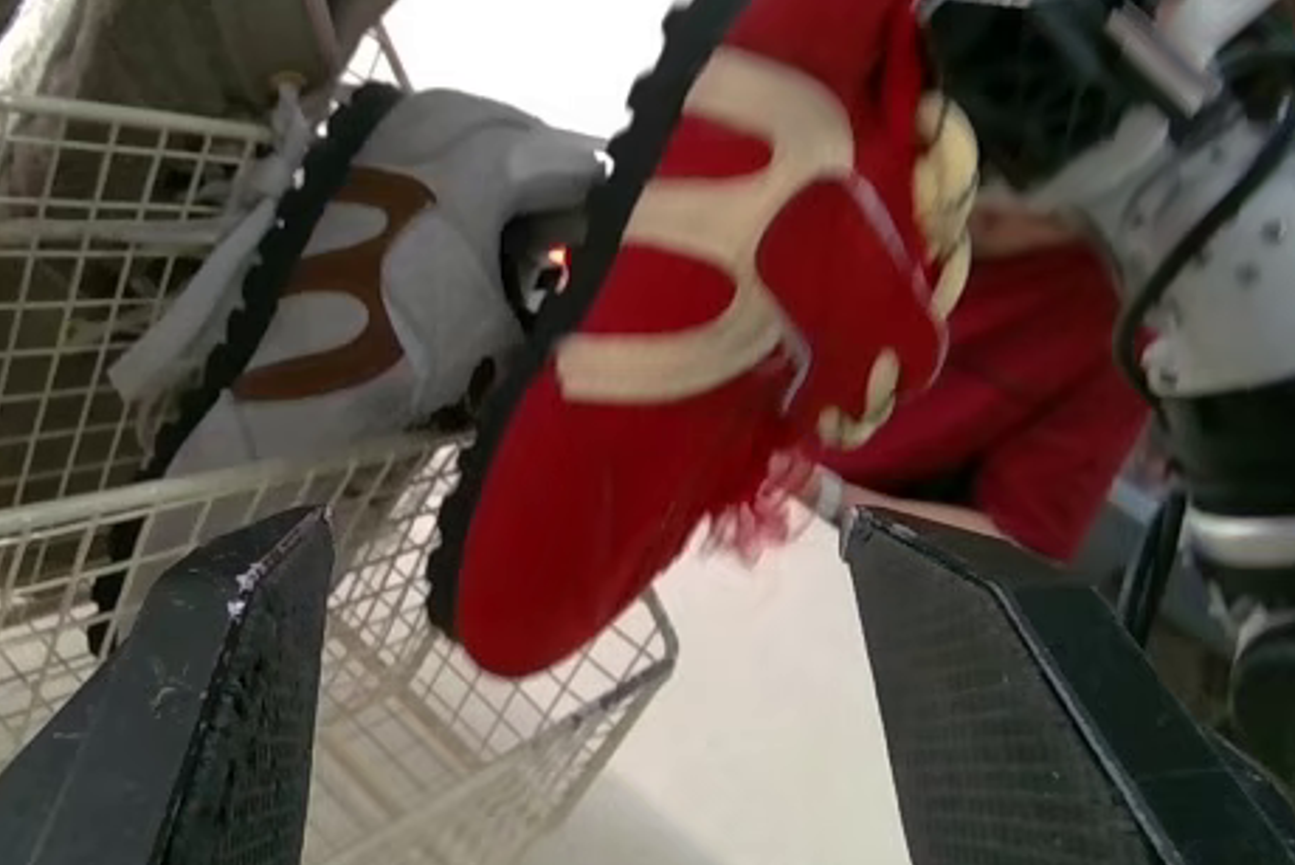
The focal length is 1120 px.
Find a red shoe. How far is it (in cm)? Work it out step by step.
Pixel: (753, 302)
Edge pixels: (588, 208), (936, 369)
Apparent span = √((936 - 588)² + (369 - 208)²) = 383 px
Actual span ≈ 7.2 cm
Depth = focal length · actual span / apparent span = 1120 · 7.2 / 383 = 21.1 cm
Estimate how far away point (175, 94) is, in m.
0.243
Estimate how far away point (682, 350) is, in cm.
20.4
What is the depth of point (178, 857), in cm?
6.0
